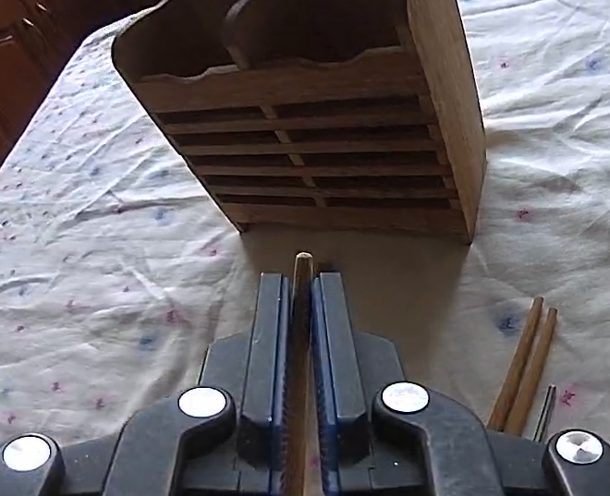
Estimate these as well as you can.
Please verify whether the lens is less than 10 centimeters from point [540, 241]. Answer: no
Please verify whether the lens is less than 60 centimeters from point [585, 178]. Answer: yes
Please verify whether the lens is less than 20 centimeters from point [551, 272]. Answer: no
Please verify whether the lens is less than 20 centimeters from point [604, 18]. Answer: no
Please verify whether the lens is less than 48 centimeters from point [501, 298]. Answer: yes
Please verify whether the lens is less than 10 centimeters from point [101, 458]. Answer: yes
